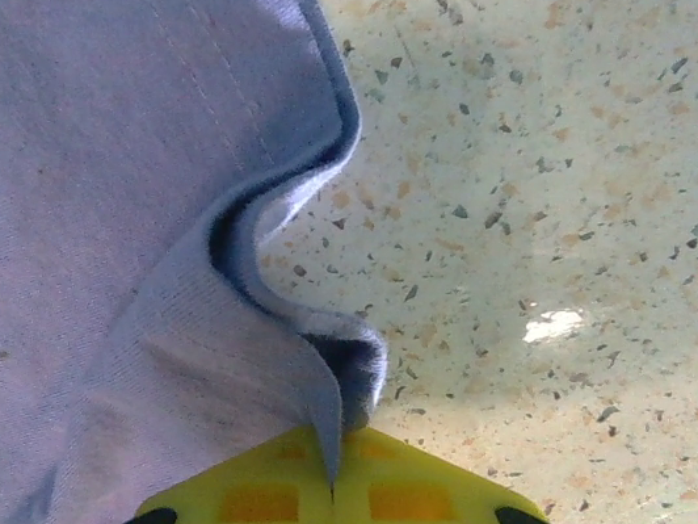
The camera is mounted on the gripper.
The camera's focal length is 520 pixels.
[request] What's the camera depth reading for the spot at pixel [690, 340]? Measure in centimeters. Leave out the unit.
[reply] 9.6
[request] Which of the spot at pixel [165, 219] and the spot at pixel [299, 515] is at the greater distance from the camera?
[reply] spot at pixel [165, 219]
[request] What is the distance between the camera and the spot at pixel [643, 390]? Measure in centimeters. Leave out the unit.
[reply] 9.9
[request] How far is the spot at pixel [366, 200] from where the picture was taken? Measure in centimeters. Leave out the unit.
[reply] 9.3
